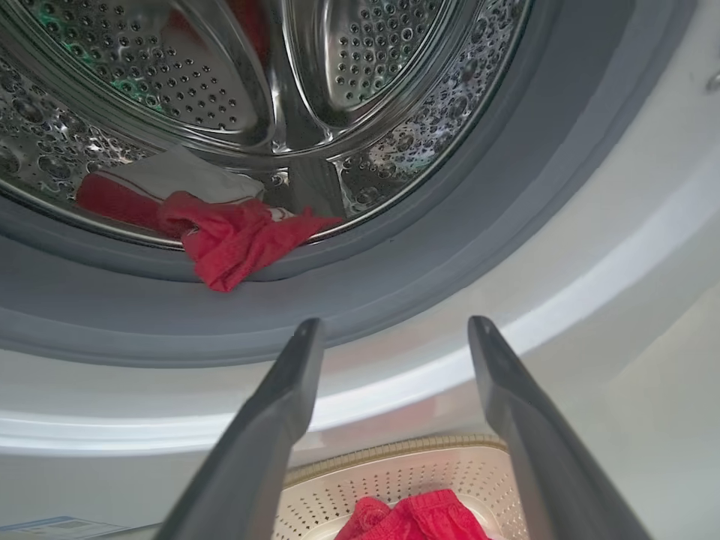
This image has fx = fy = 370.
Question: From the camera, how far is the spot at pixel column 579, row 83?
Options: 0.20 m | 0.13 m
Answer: 0.13 m

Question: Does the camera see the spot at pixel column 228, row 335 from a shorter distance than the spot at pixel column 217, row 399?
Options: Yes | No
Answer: Yes

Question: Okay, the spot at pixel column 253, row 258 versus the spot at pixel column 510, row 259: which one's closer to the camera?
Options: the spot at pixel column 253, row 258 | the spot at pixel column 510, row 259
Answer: the spot at pixel column 510, row 259

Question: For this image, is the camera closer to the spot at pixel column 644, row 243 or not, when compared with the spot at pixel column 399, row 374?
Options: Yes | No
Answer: Yes

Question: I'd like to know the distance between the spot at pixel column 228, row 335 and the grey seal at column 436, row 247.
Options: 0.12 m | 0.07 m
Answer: 0.12 m

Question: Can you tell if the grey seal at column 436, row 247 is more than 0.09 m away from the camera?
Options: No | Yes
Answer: Yes

